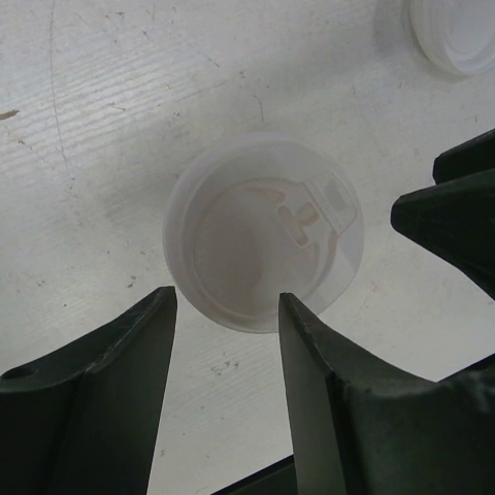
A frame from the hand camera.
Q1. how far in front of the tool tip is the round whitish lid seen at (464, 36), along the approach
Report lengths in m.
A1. about 0.210 metres

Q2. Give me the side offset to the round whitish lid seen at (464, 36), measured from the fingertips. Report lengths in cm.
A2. 15.7 centimetres right

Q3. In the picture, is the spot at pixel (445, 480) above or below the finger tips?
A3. below

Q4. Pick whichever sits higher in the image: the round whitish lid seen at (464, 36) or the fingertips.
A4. the round whitish lid seen at (464, 36)

